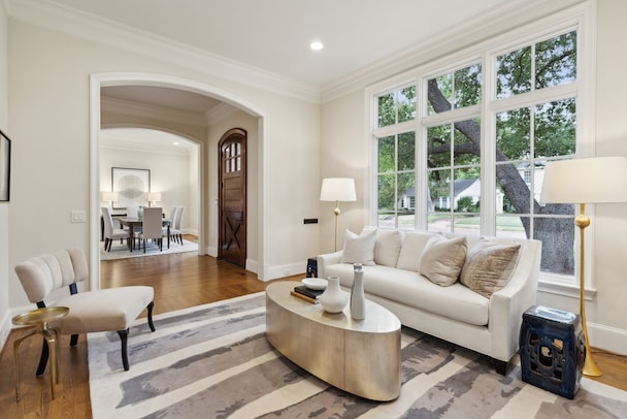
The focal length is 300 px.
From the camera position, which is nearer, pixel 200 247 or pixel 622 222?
pixel 622 222

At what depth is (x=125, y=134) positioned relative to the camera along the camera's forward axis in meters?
8.36

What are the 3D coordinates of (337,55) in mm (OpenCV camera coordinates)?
(315, -1997, 3868)

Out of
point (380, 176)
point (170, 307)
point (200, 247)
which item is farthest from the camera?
point (200, 247)

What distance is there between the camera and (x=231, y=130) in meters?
5.52

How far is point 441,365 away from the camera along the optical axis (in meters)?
2.18

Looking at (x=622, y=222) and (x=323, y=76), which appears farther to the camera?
(x=323, y=76)

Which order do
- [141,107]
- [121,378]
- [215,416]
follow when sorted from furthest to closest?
[141,107] > [121,378] > [215,416]

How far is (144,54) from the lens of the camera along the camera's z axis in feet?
11.4

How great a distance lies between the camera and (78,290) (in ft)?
10.2

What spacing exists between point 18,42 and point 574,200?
480 centimetres

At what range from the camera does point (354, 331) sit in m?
1.80

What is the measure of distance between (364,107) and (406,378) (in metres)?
3.48

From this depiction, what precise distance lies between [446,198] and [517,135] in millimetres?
960

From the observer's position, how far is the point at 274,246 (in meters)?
4.64

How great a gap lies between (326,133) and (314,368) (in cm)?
380

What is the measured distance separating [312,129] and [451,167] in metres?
2.40

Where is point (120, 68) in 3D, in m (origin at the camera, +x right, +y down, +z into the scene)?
(-2.14, -1.56, 3.33)

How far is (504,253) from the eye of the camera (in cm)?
235

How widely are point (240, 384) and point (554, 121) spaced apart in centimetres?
337

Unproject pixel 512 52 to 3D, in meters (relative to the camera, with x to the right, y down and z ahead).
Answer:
(1.99, -1.58, 2.99)

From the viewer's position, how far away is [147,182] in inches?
376
